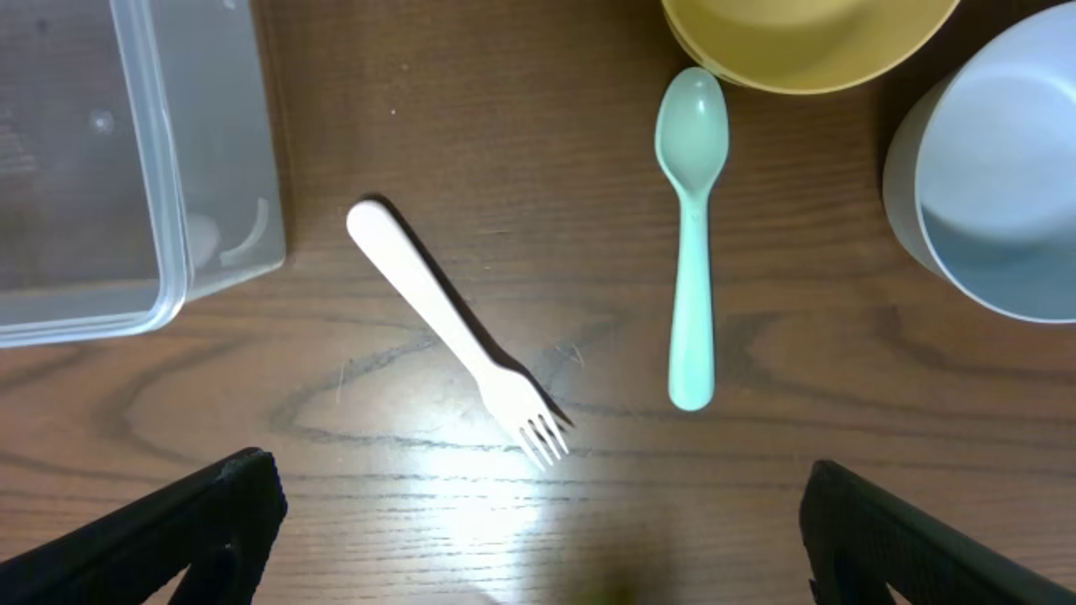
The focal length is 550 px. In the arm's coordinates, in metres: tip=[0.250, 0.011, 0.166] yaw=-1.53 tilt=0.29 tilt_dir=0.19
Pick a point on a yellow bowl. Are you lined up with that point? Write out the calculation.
Yellow bowl: at (794, 47)
Where the gripper would land: (551, 320)
Offset right in the image ≈ 0.106 m
Offset up in the image ≈ 0.126 m
Image right, in the arm's axes = (cos(yaw), sin(yaw)) = (cos(-1.53), sin(-1.53)) = (0.041, -0.999)
Image up, in the arm's axes = (-sin(yaw), cos(yaw)) = (0.999, 0.041)
Move = offset right · image right + offset up · image up = 0.106 · (0.041, -0.999) + 0.126 · (0.999, 0.041) = (0.130, -0.101) m
Goal = tip + move = (0.250, 0.011) + (0.130, -0.101) = (0.380, -0.090) m
Length of the move = √(0.130² + (-0.101)²) = 0.165 m
Lined up (within 0.02 m)? 0.165 ≥ 0.02, so no
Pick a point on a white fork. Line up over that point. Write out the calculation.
White fork: at (513, 402)
Where the gripper would land: (551, 320)
Offset right in the image ≈ -0.019 m
Offset up in the image ≈ -0.043 m
Image right, in the arm's axes = (cos(yaw), sin(yaw)) = (cos(-1.53), sin(-1.53)) = (0.041, -0.999)
Image up, in the arm's axes = (-sin(yaw), cos(yaw)) = (0.999, 0.041)
Move = offset right · image right + offset up · image up = -0.019 · (0.041, -0.999) + (-0.043) · (0.999, 0.041) = (-0.044, 0.017) m
Goal = tip + move = (0.250, 0.011) + (-0.044, 0.017) = (0.206, 0.028) m
Length of the move = √((-0.044)² + 0.017²) = 0.047 m
Already lined up (within 0.02 m)? 0.047 ≥ 0.02, so no
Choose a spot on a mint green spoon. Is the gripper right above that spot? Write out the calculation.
Mint green spoon: at (693, 116)
Where the gripper would land: (551, 320)
Offset right in the image ≈ 0.063 m
Offset up in the image ≈ 0.096 m
Image right, in the arm's axes = (cos(yaw), sin(yaw)) = (cos(-1.53), sin(-1.53)) = (0.041, -0.999)
Image up, in the arm's axes = (-sin(yaw), cos(yaw)) = (0.999, 0.041)
Move = offset right · image right + offset up · image up = 0.063 · (0.041, -0.999) + 0.096 · (0.999, 0.041) = (0.098, -0.059) m
Goal = tip + move = (0.250, 0.011) + (0.098, -0.059) = (0.348, -0.048) m
Length of the move = √(0.098² + (-0.059)²) = 0.114 m
Lined up (within 0.02 m)? 0.114 ≥ 0.02, so no
